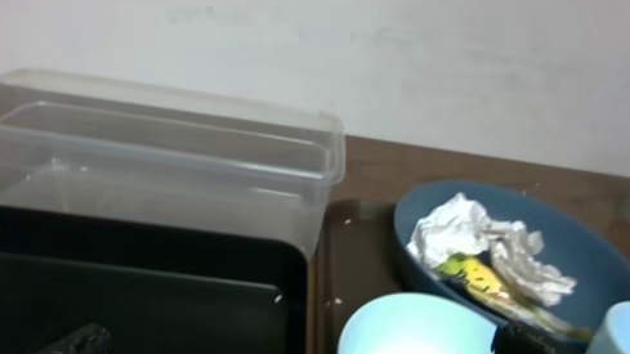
[INFO] pixel of the plate: column 608, row 268
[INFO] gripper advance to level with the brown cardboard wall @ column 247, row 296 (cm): not in frame
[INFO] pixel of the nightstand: no nightstand in view
